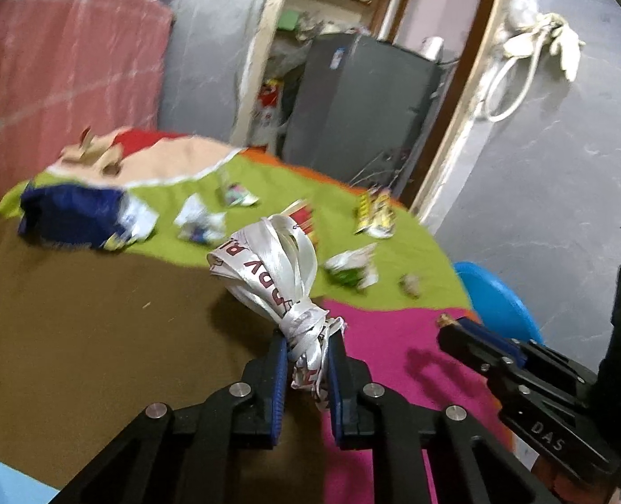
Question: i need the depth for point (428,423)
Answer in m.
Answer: Its depth is about 0.063 m.

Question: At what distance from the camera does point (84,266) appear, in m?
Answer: Roughly 0.127 m from the viewpoint.

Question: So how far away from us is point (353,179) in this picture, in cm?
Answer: About 126.7 cm from the camera.

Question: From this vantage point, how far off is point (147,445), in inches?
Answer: Approximately 1.8 in.

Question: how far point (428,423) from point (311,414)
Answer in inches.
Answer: I get 3.6 in.

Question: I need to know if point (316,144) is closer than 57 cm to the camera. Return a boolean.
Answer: false

